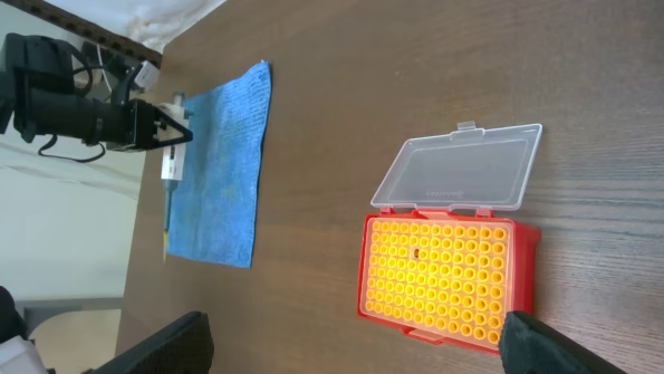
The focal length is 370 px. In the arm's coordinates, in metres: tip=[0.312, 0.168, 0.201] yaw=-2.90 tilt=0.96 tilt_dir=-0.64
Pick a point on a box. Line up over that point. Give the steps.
Box: pixel (448, 278)
Where the gripper would land: (565, 301)
Error right in the image ≈ -0.056 m
Error up in the image ≈ 0.014 m
Image right, in the arm's axes = (cos(yaw), sin(yaw)) = (cos(-2.90), sin(-2.90)) = (-0.971, -0.239)
Image up, in the arm's axes = (-sin(yaw), cos(yaw)) = (0.239, -0.971)
Move = error right * image right + error up * image up = -0.056 * (-0.971, -0.239) + 0.014 * (0.239, -0.971) = (0.058, 0.000) m
Target = tip + move = (0.312, 0.168) + (0.058, 0.000) = (0.370, 0.168) m
Distance to move = sqrt(0.058^2 + 0.000^2) = 0.058 m
Lined up before the move (within 0.02 m)? 0.058 >= 0.02, so no
